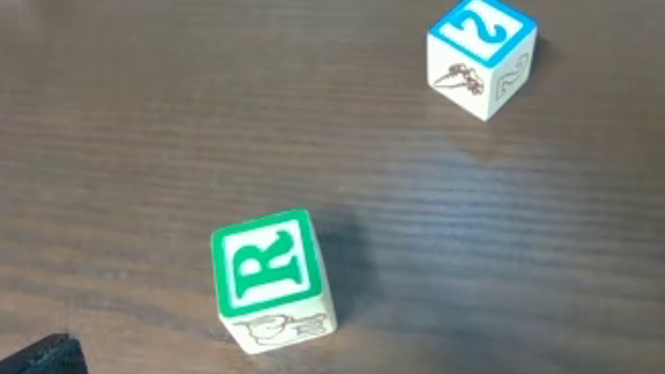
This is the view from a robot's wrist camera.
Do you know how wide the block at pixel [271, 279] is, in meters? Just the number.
0.031
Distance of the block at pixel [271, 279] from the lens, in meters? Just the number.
0.187
